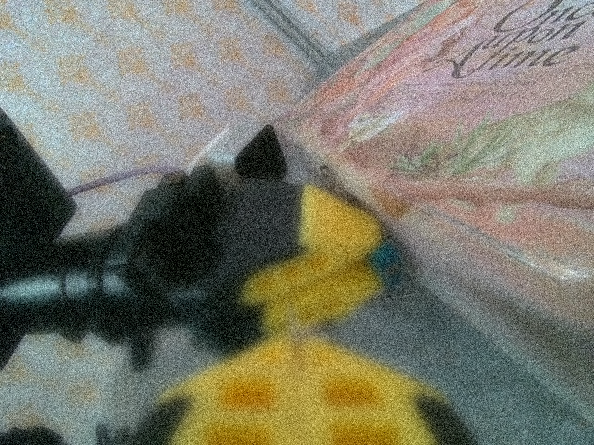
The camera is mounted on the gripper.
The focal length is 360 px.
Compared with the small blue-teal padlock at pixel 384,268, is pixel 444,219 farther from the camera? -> no
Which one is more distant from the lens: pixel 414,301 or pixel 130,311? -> pixel 414,301
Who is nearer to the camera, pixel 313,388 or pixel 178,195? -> pixel 313,388
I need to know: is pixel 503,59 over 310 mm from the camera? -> no
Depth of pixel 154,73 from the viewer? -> around 669 mm
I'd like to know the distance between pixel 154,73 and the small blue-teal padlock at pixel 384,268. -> around 667 mm
